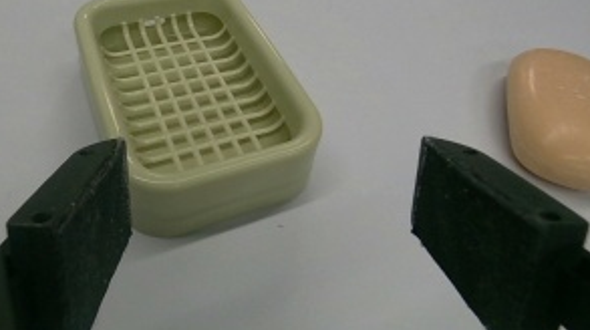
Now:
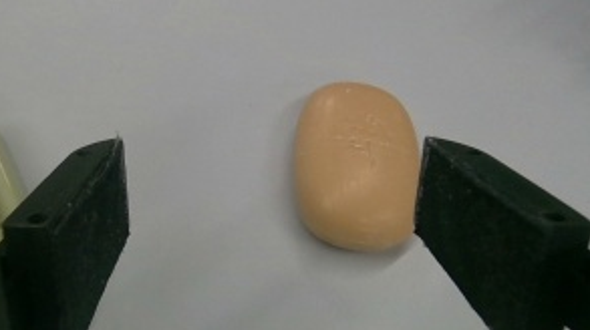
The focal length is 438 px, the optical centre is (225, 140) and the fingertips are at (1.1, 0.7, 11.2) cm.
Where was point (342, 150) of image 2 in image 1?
[566, 98]
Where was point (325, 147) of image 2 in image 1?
[546, 94]
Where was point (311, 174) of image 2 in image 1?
[533, 113]
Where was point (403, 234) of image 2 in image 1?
out of view
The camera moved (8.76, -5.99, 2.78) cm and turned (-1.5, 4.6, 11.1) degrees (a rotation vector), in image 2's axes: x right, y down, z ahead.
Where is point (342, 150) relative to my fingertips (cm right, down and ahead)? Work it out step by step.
Match in image 1: (566, 98)
Lens distortion: small
With the camera's turn undone = (566, 98) rotated by (1.5, -4.6, -11.1) degrees = (500, 31)
Disparity in x = 500 - 342 = 158 px
Pixels from centre = 500 - 225 = 275 px
Depth = (focal length × move right - pixels from centre × move ahead) / disparity = (438 × 8.76 - 275 × 2.78) / 158 = (3836.88 - 764.5) / 158 = 3072.38 / 158 = 19.4 cm
Right of the camera = (x - centre x) × depth / focal length = (342 - 225) × 19.4 / 438 = 5.2 cm
Down from the camera = (y - centre y) × depth / focal length = (150 - 140) × 19.4 / 438 = 0.4 cm
Offset = (right, down, depth) - fingertips = (5.2, 0.4, 19.4) - (1.1, 0.7, 11.2) = (4.1, -0.3, 8.2) cm
Between the fingers? no
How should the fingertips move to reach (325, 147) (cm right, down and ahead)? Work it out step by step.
Match in image 1: (546, 94)
Lens distortion: small
With the camera's turn undone = (546, 94) rotated by (1.5, -4.6, -11.1) degrees = (481, 30)
Disparity in x = 481 - 325 = 156 px
Pixels from centre = 481 - 225 = 256 px
Depth = (focal length × move right - pixels from centre × move ahead) / disparity = (438 × 8.76 - 256 × 2.78) / 156 = (3836.88 - 711.68) / 156 = 3125.2 / 156 = 20.0 cm
Right of the camera = (x - centre x) × depth / focal length = (325 - 225) × 20.0 / 438 = 4.6 cm
Down from the camera = (y - centre y) × depth / focal length = (147 - 140) × 20.0 / 438 = 0.3 cm
Offset = (right, down, depth) - fingertips = (4.6, 0.3, 20.0) - (1.1, 0.7, 11.2) = (3.5, -0.4, 8.8) cm
Between the fingers? no
